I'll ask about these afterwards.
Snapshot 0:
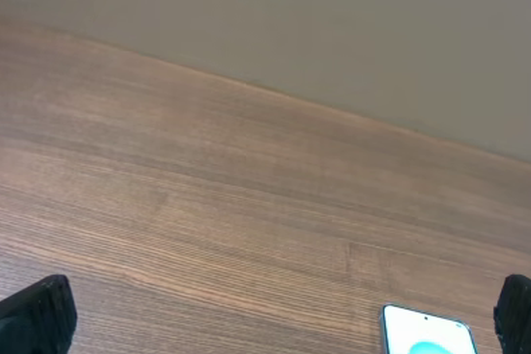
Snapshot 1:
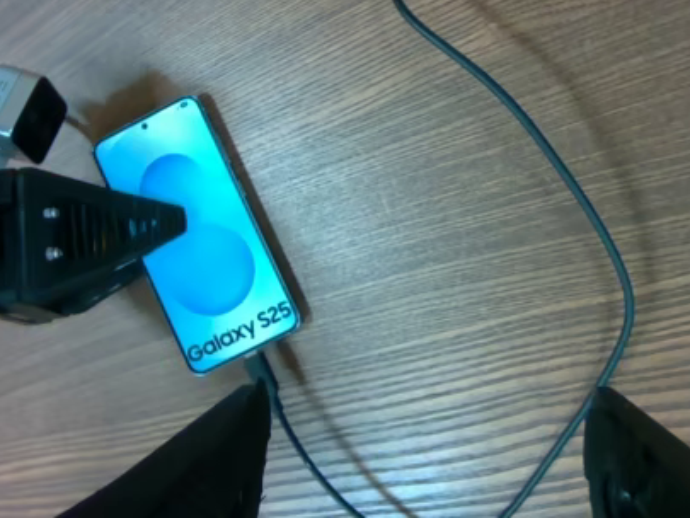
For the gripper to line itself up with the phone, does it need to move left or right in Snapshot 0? Right
